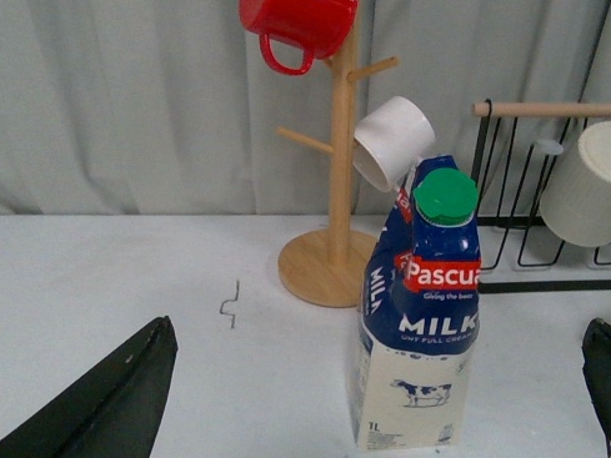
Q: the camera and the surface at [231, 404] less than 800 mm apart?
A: yes
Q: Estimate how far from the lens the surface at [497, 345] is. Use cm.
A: around 44.4 cm
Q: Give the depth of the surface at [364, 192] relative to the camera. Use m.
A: around 0.607 m
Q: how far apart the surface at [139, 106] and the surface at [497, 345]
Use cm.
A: around 42.4 cm
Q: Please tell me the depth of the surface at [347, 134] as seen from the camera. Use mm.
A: around 443 mm
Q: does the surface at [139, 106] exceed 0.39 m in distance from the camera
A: yes
